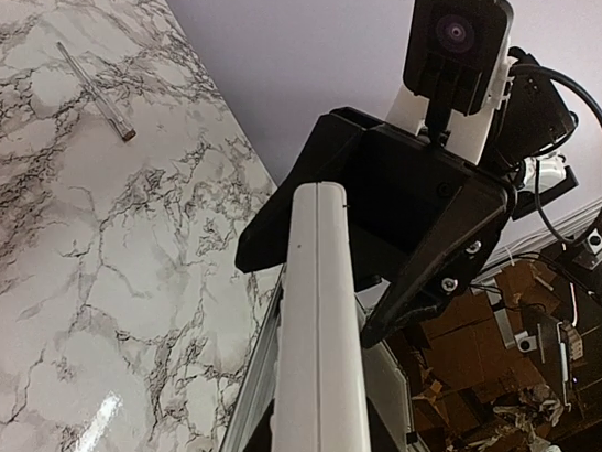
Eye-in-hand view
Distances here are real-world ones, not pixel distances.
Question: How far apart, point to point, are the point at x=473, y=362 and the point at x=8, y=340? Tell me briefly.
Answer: Approximately 107.2 inches.

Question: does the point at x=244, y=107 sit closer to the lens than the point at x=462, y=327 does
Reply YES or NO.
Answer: YES

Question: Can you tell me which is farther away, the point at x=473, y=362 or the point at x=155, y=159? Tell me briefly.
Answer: The point at x=473, y=362, I'd say.

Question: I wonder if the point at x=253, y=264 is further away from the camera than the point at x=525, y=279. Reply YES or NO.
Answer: NO

